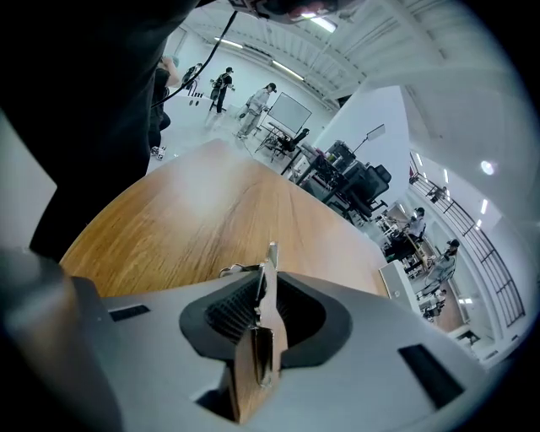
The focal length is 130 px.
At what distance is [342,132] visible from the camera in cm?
226.3

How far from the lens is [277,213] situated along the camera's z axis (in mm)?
271

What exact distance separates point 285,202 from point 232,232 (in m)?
0.183

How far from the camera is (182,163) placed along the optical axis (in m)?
0.216

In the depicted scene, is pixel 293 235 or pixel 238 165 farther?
pixel 238 165

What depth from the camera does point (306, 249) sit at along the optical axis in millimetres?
246

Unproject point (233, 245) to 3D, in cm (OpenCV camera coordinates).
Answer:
(-4.8, 4.6, 16.7)

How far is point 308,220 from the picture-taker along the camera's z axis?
12.89 inches

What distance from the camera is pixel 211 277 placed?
0.125 m

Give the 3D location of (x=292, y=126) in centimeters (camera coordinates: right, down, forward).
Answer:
(79.7, -291.2, 377.8)

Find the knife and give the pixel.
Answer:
(257, 354)

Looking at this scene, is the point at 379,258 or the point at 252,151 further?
the point at 252,151

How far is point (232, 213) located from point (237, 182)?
0.095 metres

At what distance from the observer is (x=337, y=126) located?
221.6 centimetres

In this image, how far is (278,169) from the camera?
2.927 m

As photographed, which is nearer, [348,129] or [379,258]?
[379,258]

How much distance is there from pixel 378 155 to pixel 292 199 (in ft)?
11.641

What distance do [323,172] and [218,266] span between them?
145.0 cm
